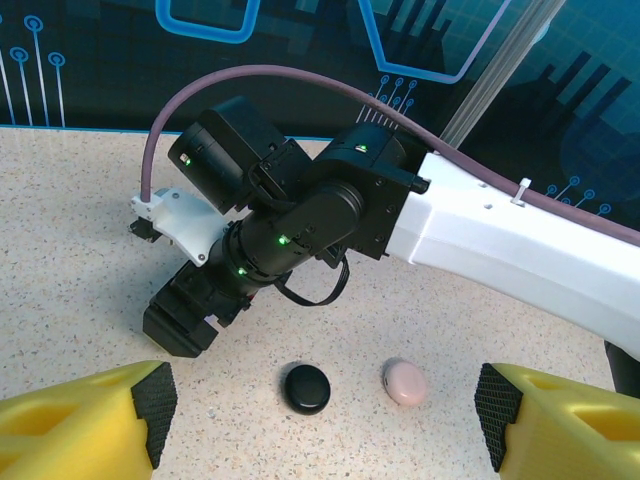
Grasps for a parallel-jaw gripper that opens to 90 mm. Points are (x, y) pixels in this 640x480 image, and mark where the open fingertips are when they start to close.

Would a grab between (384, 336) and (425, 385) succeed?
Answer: No

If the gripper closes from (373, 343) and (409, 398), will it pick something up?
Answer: No

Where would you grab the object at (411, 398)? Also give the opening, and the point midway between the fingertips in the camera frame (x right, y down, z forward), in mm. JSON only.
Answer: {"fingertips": [[382, 360], [424, 413]], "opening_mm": 71, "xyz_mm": [94, 166, 439]}

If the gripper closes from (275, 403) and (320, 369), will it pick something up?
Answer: Yes

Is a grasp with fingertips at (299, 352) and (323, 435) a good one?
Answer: Yes

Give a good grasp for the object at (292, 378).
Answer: [[278, 368], [330, 417]]

